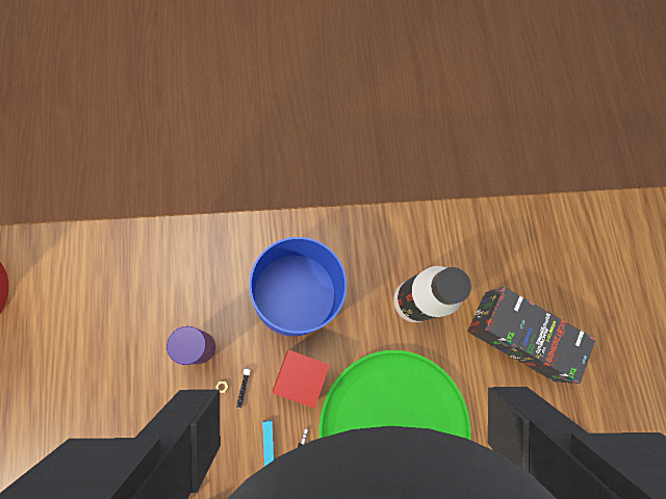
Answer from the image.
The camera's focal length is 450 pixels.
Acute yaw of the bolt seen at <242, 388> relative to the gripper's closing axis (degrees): 79
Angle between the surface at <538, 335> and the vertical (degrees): 90
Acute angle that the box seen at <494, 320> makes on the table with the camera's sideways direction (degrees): 29
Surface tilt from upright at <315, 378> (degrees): 90
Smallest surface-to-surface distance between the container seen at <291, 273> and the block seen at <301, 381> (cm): 1.4
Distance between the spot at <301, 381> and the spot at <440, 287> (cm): 14.7
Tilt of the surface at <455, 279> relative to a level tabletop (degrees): 0
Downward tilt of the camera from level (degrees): 74
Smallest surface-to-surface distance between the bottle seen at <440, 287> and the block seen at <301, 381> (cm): 9.2
